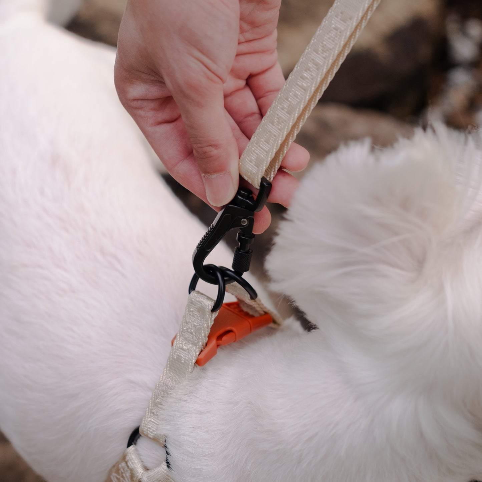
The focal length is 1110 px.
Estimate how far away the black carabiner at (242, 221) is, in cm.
47.7
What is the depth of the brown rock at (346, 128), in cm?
93.3
